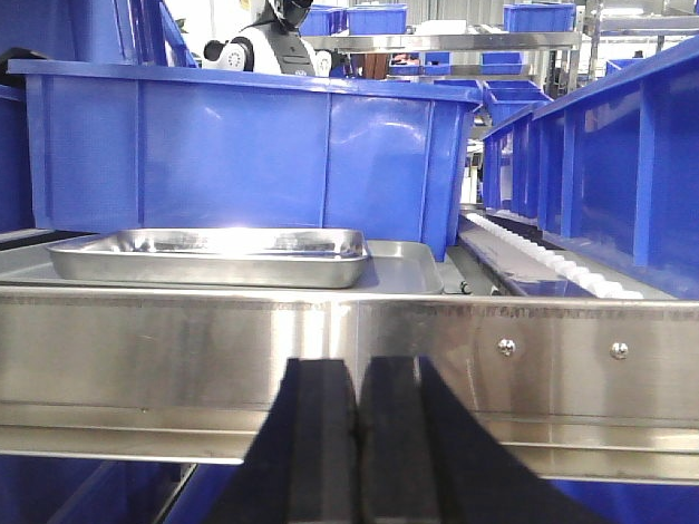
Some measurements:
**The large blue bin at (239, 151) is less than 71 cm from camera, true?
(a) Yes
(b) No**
a

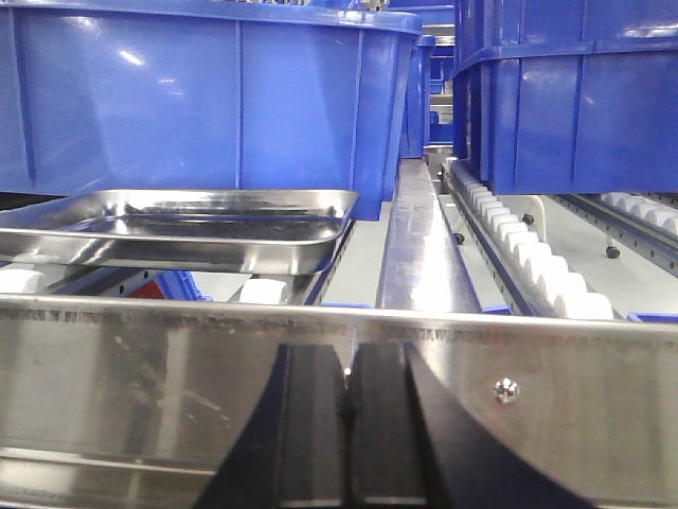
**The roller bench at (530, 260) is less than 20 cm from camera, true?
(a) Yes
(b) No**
b

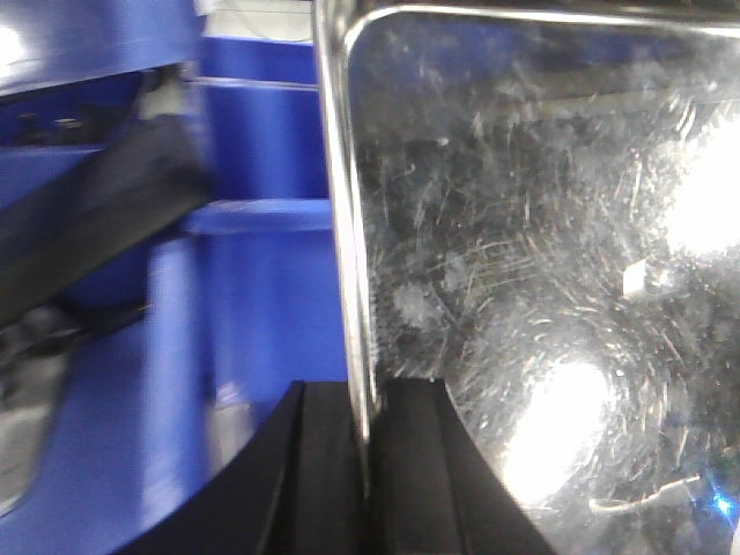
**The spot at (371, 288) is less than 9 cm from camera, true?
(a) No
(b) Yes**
a

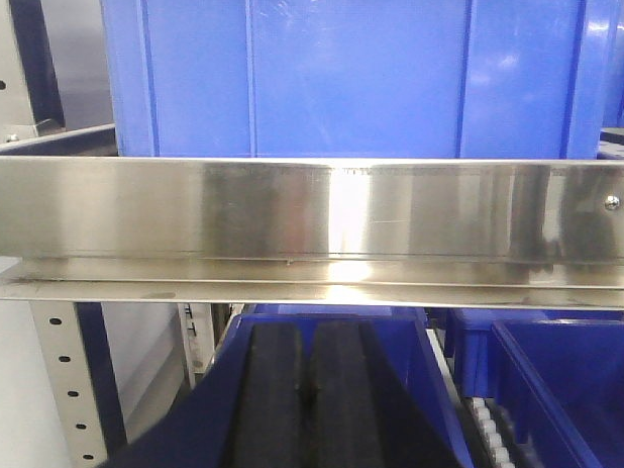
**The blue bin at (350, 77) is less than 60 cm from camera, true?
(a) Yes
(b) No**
a

